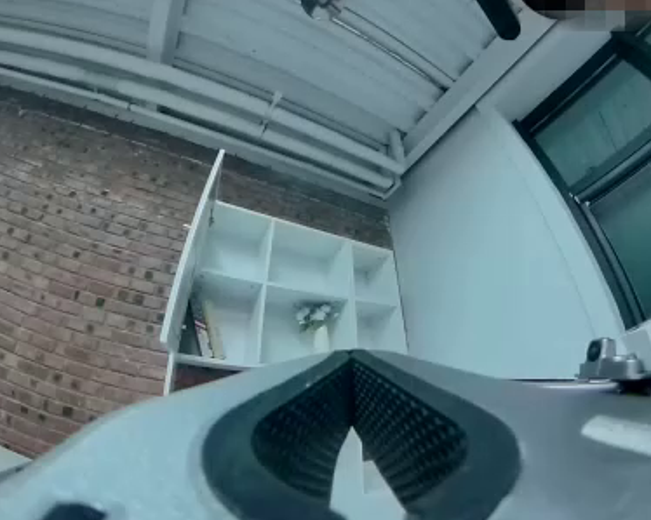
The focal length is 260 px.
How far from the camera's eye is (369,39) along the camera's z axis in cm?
127.1

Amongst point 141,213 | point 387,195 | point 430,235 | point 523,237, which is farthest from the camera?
point 387,195

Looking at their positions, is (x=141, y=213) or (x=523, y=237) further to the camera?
(x=141, y=213)

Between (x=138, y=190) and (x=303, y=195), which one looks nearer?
(x=138, y=190)

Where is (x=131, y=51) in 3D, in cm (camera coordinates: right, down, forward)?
(-131.4, -132.4, 118.7)

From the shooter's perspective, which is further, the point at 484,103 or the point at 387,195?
the point at 387,195

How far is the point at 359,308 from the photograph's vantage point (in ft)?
4.350

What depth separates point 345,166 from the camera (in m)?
1.695

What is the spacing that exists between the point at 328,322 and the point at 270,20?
1750 millimetres

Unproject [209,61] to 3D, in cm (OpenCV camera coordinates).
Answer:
(-79.0, -128.7, 137.2)

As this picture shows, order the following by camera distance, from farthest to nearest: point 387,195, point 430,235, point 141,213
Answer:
point 387,195, point 430,235, point 141,213

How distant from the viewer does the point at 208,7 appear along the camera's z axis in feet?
3.490

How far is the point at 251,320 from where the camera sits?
1130mm

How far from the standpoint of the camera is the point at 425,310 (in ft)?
5.172

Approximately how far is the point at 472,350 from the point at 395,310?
45.0 cm

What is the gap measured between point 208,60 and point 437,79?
1.578 metres

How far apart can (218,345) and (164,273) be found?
0.512 m

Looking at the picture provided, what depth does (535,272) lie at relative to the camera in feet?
3.292

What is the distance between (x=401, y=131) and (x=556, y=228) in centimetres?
138.4

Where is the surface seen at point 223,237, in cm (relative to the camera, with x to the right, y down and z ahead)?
(-53.0, -11.1, 132.1)

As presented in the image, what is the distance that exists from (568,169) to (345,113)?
156.8 cm

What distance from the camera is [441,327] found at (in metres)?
1.436

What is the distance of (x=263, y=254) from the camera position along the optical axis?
1.205 metres
